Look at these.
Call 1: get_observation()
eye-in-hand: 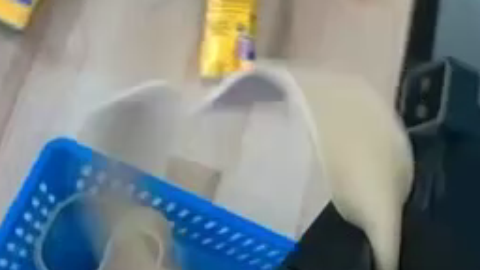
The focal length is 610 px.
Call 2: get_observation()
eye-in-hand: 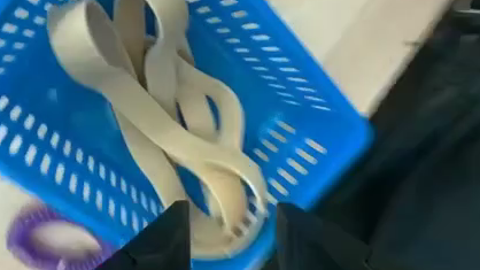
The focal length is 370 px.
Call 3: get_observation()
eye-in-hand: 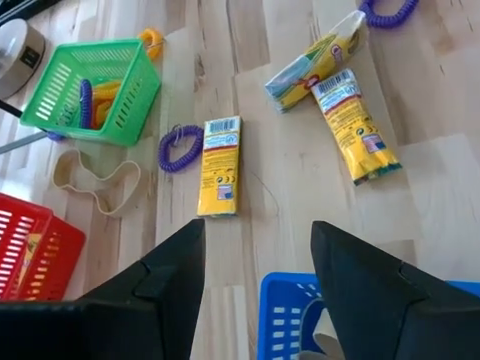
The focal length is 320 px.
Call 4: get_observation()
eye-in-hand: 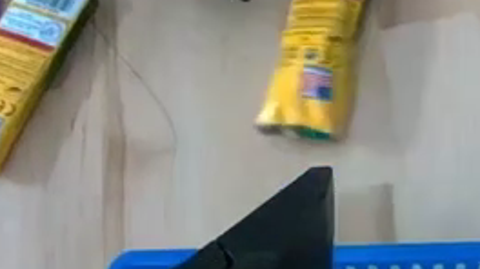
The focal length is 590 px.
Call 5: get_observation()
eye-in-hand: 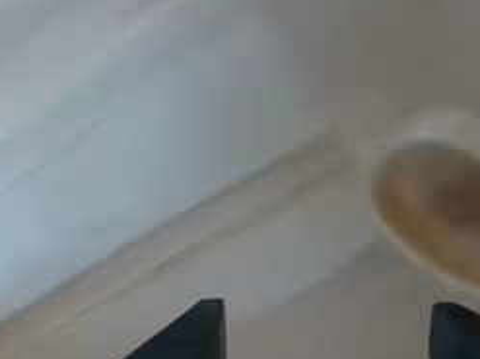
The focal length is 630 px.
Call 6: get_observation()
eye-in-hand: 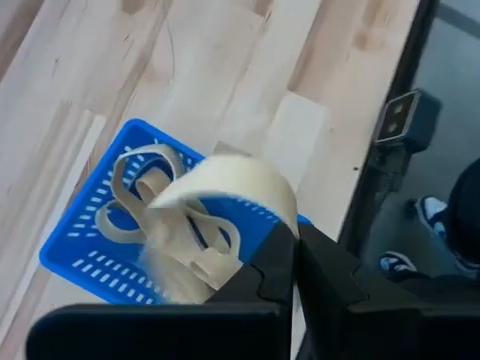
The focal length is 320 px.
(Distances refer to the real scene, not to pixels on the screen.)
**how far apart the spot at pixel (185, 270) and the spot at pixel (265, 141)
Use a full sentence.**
Measured point to point, the spot at pixel (185, 270) and the spot at pixel (265, 141) are 13.1 centimeters apart.

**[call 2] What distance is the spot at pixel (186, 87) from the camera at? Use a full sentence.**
From where the picture was taken, the spot at pixel (186, 87) is about 19.3 centimeters away.

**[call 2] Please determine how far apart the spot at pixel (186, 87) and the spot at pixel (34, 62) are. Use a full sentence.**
The spot at pixel (186, 87) and the spot at pixel (34, 62) are 7.4 centimeters apart.

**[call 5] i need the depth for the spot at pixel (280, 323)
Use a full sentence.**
The range from the camera to the spot at pixel (280, 323) is 16.0 centimeters.

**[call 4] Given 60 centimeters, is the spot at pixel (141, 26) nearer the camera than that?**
yes

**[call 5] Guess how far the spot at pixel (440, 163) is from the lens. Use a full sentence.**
The estimated depth of the spot at pixel (440, 163) from the camera is 14.1 centimeters.

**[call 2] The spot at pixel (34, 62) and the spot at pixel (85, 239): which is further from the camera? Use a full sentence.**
Comparing how far the spot at pixel (34, 62) and the spot at pixel (85, 239) are from the camera, the farther is the spot at pixel (85, 239).

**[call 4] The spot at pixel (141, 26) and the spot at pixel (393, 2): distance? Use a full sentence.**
As the crow flies, the spot at pixel (141, 26) to the spot at pixel (393, 2) is 12.2 centimeters.

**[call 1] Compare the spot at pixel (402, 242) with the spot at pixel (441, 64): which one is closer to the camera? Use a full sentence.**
Between the spot at pixel (402, 242) and the spot at pixel (441, 64), the one closer to the camera is the spot at pixel (402, 242).

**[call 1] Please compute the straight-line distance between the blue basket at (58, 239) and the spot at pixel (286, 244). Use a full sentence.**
In the real scene, the blue basket at (58, 239) and the spot at pixel (286, 244) are separated by 11.3 centimeters, point to point.

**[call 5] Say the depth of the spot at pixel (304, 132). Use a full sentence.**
The camera depth at the spot at pixel (304, 132) is 14.6 centimeters.

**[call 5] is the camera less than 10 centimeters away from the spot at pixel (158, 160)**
no

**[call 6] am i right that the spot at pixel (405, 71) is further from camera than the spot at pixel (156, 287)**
yes

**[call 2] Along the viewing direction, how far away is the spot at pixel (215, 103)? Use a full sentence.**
The estimated depth of the spot at pixel (215, 103) from the camera is 20.3 centimeters.

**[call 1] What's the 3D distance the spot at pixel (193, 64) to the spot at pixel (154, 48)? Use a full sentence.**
Going straight from the spot at pixel (193, 64) to the spot at pixel (154, 48) covers 2.4 centimeters.

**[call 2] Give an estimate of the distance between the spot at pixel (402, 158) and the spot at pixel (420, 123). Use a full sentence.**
A string stretched from the spot at pixel (402, 158) to the spot at pixel (420, 123) would measure 2.7 centimeters.

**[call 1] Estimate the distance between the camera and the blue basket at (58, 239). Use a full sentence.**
From where the picture was taken, the blue basket at (58, 239) is about 31.4 centimeters away.

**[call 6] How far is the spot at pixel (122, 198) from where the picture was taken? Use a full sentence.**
The spot at pixel (122, 198) has a depth from the camera of 24.1 centimeters.

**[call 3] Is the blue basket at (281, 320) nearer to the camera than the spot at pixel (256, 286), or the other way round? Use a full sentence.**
Comparing the spot at pixel (256, 286) with the blue basket at (281, 320), the nearer to the camera is the blue basket at (281, 320).

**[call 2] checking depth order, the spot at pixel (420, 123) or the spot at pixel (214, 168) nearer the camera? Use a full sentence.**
Comparing the spot at pixel (420, 123) with the spot at pixel (214, 168), the nearer to the camera is the spot at pixel (214, 168).

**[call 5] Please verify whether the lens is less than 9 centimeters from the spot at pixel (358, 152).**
no

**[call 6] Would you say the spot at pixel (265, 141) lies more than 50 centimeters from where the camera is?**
no

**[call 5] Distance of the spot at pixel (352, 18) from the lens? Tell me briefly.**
The spot at pixel (352, 18) sits 13.7 centimeters from the camera.

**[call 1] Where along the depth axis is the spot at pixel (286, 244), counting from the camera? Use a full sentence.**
The distance between the lens and the spot at pixel (286, 244) is 29.2 centimeters.

